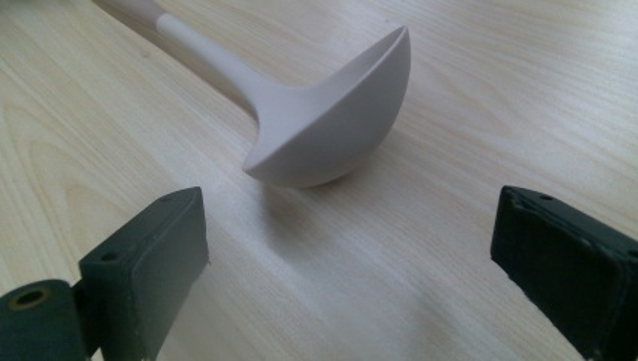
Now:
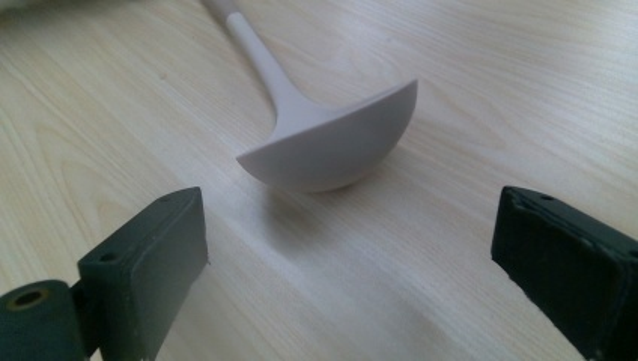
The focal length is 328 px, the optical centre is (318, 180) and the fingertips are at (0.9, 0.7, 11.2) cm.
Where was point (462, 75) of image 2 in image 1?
[465, 59]
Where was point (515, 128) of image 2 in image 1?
[521, 114]
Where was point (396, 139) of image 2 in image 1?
[392, 121]
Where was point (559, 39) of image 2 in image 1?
[567, 24]
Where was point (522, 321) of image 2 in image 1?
[528, 320]
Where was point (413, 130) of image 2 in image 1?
[412, 114]
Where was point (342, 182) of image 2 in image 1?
[338, 172]
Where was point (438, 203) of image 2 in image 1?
[438, 192]
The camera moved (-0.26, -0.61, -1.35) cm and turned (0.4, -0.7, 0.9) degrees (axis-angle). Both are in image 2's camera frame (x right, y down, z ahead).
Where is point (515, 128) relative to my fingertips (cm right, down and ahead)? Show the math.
Match in image 1: (521, 114)
Lens distortion: small
With the camera's turn undone = (521, 114) rotated by (-0.4, 0.7, -0.9) degrees = (525, 113)
Parallax in y = 113 - 128 = -15 px
Pixels from centre = 113 - 180 = -67 px
Depth = (focal length * move down - pixels from centre * move ahead) / parallax = (328 * (-0.61) - (-67) * (-1.35)) / (-15) = (-200.08 - 90.45) / (-15) = -290.53 / (-15) = 19.4 cm
Right of the camera = (x - centre x) * depth / focal length = (515 - 318) * 19.4 / 328 = 11.7 cm
Down from the camera = (y - centre y) * depth / focal length = (128 - 180) * 19.4 / 328 = -3.1 cm
Offset = (right, down, depth) - fingertips = (11.7, -3.1, 19.4) - (0.9, 0.7, 11.2) = (10.8, -3.8, 8.2) cm
Between the fingers? no
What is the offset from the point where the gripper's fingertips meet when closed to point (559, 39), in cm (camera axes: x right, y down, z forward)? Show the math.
Match in image 1: (567, 24)
Lens distortion: small
With the camera's turn undone = (567, 24) rotated by (-0.4, 0.7, -0.9) degrees = (570, 21)
Parallax in y = 21 - 39 = -18 px
Pixels from centre = 21 - 180 = -159 px
Depth = (focal length * move down - pixels from centre * move ahead) / parallax = (328 * (-0.61) - (-159) * (-1.35)) / (-18) = (-200.08 - 214.65) / (-18) = -414.73 / (-18) = 23.0 cm
Right of the camera = (x - centre x) * depth / focal length = (559 - 318) * 23.0 / 328 = 16.9 cm
Down from the camera = (y - centre y) * depth / focal length = (39 - 180) * 23.0 / 328 = -9.9 cm
Offset = (right, down, depth) - fingertips = (16.9, -9.9, 23.0) - (0.9, 0.7, 11.2) = (16.0, -10.6, 11.8) cm
Between the fingers? no
